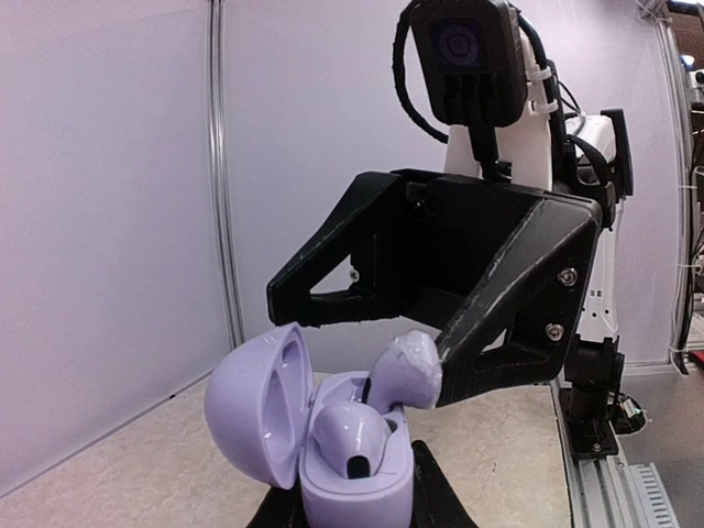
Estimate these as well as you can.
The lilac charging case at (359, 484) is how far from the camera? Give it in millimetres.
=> 57 mm.
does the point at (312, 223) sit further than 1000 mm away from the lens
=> No.
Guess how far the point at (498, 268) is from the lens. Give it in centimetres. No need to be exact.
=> 10 cm.
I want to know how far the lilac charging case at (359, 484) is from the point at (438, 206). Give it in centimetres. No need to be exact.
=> 12 cm.
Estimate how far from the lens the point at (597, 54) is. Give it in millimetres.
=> 574 mm.
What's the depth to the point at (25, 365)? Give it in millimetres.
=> 442 mm.
